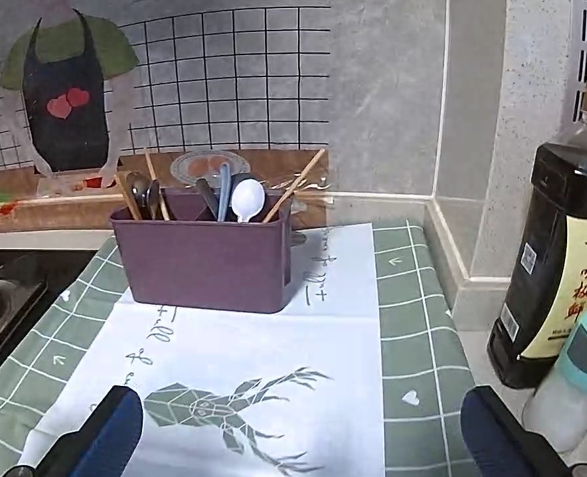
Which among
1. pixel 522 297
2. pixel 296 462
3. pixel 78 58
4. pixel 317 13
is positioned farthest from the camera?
pixel 78 58

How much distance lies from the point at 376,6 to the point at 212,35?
0.210 meters

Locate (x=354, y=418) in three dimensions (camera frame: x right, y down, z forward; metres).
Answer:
(0.050, 0.146, 0.308)

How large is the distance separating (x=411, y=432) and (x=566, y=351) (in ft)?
0.451

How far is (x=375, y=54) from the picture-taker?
47.1 centimetres

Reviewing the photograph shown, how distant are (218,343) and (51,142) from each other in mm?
451

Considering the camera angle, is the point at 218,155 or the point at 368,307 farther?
the point at 218,155

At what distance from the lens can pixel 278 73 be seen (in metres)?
0.497

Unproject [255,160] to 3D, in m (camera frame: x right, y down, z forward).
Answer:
(-0.052, -0.109, 0.560)

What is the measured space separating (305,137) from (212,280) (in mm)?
237

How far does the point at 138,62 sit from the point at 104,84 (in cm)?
6.5

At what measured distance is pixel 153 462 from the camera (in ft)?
0.891

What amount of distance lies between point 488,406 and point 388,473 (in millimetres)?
211

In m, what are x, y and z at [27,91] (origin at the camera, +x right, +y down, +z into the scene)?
(-0.427, -0.246, 0.528)

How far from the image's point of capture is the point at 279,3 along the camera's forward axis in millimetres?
452

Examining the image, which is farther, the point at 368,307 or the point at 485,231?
the point at 368,307

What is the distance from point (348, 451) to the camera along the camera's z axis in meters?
0.280

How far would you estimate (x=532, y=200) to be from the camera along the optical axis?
0.280 m

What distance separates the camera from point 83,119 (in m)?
0.548

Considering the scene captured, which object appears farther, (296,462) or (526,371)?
(526,371)

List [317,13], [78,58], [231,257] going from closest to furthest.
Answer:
1. [231,257]
2. [317,13]
3. [78,58]

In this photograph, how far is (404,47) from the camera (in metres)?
0.462

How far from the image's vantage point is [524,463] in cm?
6.8
